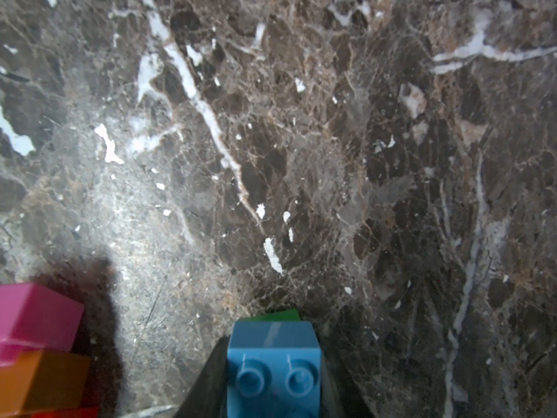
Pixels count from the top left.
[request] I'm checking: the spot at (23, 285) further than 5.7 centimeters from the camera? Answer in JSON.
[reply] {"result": true}
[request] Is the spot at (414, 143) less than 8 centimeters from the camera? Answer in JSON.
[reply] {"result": false}
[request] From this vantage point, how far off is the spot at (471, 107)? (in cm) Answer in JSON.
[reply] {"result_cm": 12.8}
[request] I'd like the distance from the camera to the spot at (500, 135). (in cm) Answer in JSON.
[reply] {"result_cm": 13.1}
